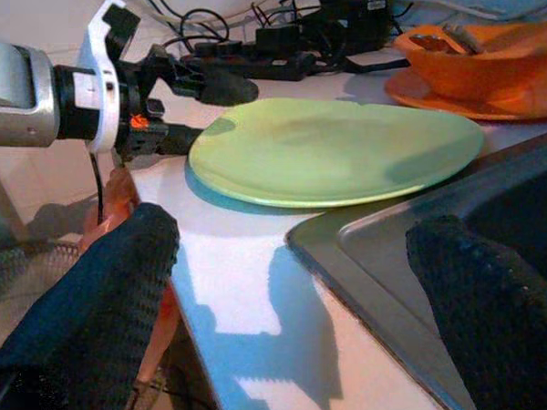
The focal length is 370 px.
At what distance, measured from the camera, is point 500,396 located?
0.218 feet

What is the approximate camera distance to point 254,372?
148 mm

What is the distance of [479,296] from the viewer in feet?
0.232

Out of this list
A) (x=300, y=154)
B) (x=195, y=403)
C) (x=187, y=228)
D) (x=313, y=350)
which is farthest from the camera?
(x=195, y=403)

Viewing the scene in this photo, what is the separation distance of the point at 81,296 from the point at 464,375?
7.7 cm

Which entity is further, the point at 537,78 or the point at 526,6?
the point at 526,6

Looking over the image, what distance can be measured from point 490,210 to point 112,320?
0.793 ft

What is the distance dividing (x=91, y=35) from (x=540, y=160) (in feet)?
1.092

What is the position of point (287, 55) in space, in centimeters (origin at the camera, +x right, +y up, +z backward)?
(2.1, 22.9, -54.8)

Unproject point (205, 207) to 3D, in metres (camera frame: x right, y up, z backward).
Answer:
(-0.048, -0.001, -0.258)

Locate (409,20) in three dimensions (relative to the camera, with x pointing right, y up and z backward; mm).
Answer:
(239, 324, -626)

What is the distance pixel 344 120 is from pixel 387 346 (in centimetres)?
25.2

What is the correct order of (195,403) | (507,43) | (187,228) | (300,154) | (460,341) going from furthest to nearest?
(195,403) > (507,43) > (300,154) > (187,228) > (460,341)

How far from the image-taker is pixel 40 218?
2.717 ft

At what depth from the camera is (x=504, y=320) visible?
6.5 centimetres

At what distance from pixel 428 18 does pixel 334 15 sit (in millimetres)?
160

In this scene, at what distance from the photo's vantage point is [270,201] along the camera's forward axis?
0.225 meters

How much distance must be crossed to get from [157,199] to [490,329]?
9.80 inches

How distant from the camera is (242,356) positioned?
0.155m

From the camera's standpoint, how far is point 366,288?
0.172m

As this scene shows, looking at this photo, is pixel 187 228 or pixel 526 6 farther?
pixel 526 6

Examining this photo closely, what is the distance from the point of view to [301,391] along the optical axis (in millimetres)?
138

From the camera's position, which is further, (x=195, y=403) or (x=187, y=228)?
(x=195, y=403)
